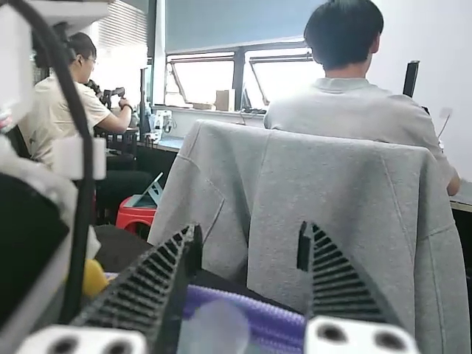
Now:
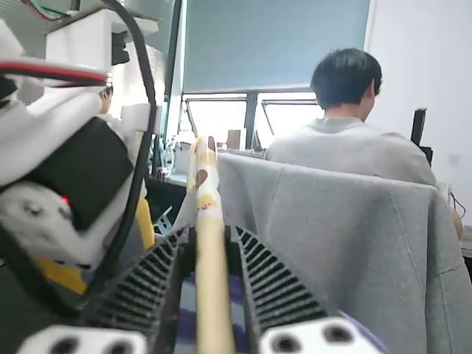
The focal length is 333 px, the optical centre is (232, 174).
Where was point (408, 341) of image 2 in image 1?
[398, 301]
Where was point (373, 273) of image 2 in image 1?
[363, 237]
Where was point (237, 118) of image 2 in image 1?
[225, 78]
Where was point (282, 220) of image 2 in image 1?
[271, 188]
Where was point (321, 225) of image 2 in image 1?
[310, 192]
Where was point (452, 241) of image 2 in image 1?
[442, 203]
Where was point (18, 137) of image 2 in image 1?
out of view
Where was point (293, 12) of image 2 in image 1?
out of view
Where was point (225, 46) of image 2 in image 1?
[208, 0]
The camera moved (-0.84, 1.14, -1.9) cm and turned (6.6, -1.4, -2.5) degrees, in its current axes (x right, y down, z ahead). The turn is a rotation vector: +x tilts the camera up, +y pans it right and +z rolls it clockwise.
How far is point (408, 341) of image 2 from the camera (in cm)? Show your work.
Same point in image 1: (398, 301)
Lens distortion: small
With the camera's turn undone = (398, 301) rotated by (-6.6, 1.4, 2.5) degrees = (411, 357)
Disparity in y = 357 − 341 = 16 px
Pixels from centre = 357 − 174 = 183 px
Depth = (focal length × move down − pixels from centre × move ahead) / disparity = (333 × 1.14 − 183 × (-1.9)) / 16 = (379.62 − (-347.7)) / 16 = 727.32 / 16 = 45.5 cm
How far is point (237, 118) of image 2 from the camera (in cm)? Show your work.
Same point in image 1: (225, 78)
Lens distortion: small
With the camera's turn undone = (225, 78) rotated by (-6.6, 1.4, 2.5) degrees = (236, 118)
Disparity in x = 236 − 237 = -1 px, too small to triangulate
Estimated depth ≈ 262.4 cm
